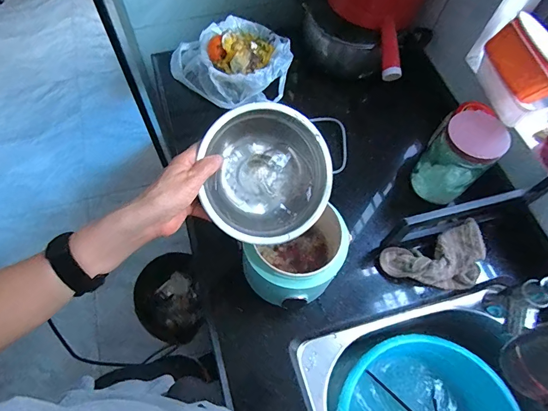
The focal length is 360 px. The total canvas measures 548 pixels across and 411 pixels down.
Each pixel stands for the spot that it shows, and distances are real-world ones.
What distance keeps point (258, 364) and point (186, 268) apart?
634mm

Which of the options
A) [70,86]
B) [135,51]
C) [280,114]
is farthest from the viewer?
[70,86]

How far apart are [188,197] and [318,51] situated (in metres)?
0.589

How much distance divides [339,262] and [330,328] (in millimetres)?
178

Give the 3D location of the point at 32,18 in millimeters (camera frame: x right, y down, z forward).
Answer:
(-1400, -1083, 2017)

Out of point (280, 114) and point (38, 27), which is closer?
point (280, 114)

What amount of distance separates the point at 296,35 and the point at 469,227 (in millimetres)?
602

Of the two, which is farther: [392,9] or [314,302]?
[392,9]

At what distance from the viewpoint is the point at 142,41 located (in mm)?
933

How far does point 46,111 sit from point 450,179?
1822 millimetres

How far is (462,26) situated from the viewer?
2.352ft

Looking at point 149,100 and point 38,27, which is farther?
point 38,27

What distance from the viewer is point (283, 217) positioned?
18.18 inches

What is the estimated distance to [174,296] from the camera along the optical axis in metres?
1.213

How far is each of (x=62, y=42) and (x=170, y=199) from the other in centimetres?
211.3

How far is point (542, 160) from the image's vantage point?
65.6 centimetres

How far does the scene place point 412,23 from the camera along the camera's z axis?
803mm

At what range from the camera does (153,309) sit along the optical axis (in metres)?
1.204

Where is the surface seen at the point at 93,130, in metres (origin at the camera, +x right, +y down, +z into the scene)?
(-0.833, -0.342, 1.618)

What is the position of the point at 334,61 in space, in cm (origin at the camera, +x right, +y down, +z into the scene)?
(13.7, -33.1, 85.1)

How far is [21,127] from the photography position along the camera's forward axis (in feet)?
5.539

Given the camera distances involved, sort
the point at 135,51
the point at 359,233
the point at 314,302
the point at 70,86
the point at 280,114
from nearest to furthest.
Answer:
the point at 280,114
the point at 314,302
the point at 359,233
the point at 135,51
the point at 70,86

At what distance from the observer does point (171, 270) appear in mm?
1198
